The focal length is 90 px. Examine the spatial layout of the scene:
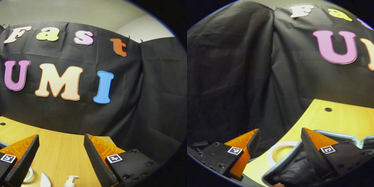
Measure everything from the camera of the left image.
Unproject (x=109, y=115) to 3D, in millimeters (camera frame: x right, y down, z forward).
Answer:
(157, 226, 836)

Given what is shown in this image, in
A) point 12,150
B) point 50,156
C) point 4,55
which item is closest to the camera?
point 12,150

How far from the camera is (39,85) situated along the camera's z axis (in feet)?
2.085

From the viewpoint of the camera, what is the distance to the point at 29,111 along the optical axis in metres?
0.609

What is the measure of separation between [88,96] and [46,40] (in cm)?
75.3

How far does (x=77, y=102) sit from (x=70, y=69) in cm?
33.1

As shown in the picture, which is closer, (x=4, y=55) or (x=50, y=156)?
(x=50, y=156)

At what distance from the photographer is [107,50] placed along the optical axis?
86.0 centimetres

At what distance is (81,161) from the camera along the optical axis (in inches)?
14.83

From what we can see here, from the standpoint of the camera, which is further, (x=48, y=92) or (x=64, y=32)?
(x=64, y=32)

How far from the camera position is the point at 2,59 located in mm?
500

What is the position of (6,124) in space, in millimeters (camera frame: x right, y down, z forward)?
(-684, 296, 441)

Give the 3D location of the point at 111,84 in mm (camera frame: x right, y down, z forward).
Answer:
(174, -95, 846)

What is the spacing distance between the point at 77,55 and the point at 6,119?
3.156ft

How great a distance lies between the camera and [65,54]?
730 mm

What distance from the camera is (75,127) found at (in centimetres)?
74.3

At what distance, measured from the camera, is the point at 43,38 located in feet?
2.205

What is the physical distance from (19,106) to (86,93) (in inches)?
23.97

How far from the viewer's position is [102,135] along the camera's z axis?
2.754 ft

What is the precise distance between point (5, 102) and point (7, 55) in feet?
1.816

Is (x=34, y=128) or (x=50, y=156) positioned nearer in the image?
(x=50, y=156)

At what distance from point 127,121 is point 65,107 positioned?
697 mm

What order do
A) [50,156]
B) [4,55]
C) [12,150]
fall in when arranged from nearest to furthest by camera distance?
[12,150] < [50,156] < [4,55]
